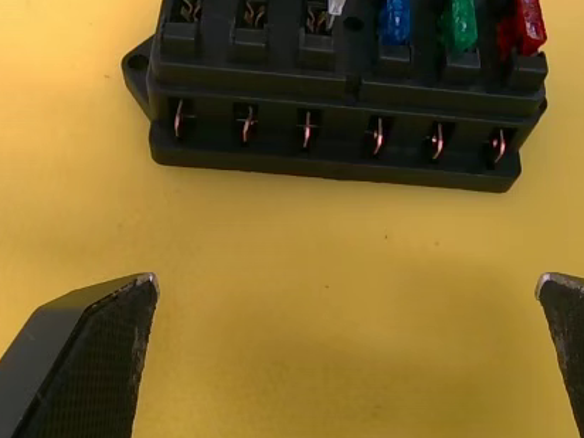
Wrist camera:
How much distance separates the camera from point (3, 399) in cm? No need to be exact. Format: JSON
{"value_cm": 6}

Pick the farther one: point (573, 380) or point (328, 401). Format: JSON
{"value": "point (328, 401)"}

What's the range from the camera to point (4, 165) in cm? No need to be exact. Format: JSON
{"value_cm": 14}

